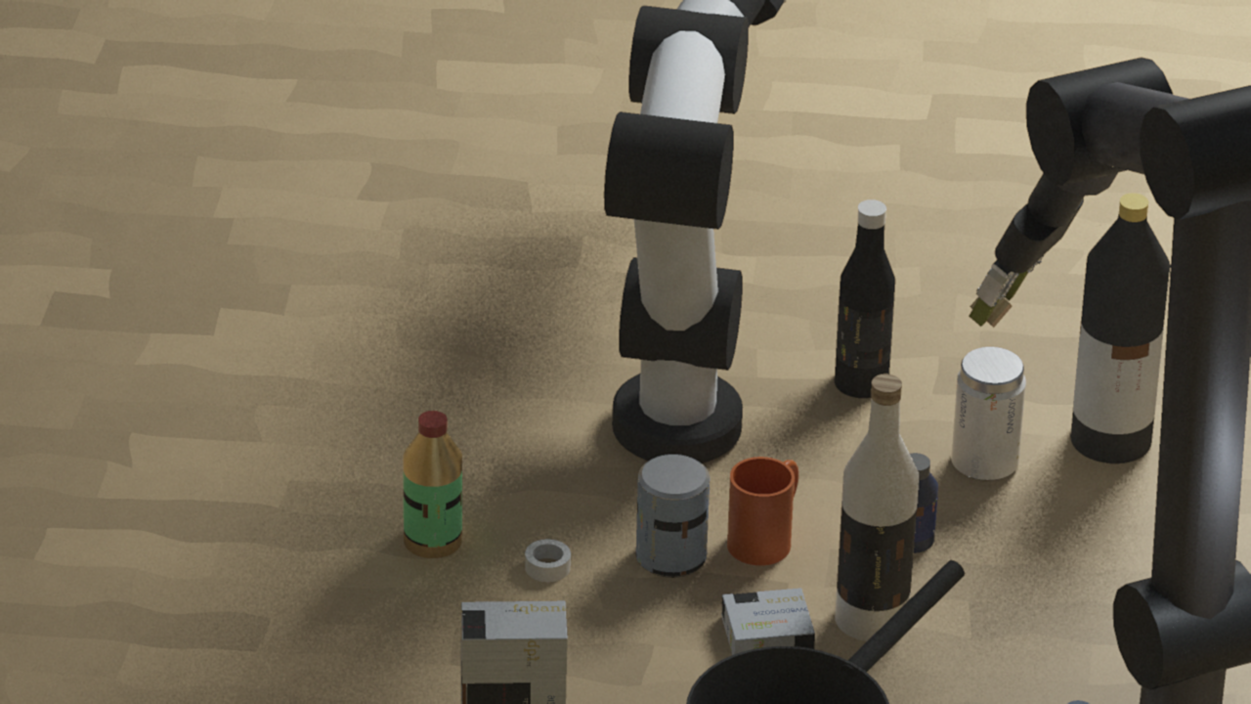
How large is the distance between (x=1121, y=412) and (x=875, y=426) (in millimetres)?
438

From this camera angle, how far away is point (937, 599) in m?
5.16

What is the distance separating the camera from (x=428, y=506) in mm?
5362

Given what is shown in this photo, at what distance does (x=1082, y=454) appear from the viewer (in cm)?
557.0

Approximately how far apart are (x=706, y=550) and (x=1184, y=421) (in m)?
0.69

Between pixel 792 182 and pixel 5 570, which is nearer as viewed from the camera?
pixel 5 570

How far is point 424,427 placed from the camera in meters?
5.32

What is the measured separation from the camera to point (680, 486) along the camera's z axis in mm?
5331

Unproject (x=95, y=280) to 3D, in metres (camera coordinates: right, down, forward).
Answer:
(-0.590, -0.080, 5.789)

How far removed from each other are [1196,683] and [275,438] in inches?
42.90

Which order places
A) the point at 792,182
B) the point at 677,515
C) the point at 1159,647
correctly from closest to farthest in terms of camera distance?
1. the point at 1159,647
2. the point at 677,515
3. the point at 792,182

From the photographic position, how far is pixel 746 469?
5405mm

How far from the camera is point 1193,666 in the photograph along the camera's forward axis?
5.00m

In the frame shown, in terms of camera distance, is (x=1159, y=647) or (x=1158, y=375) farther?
(x=1158, y=375)

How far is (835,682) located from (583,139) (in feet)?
3.63

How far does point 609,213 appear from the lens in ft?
17.23

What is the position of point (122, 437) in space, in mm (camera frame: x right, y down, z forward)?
(-538, 91, 5557)
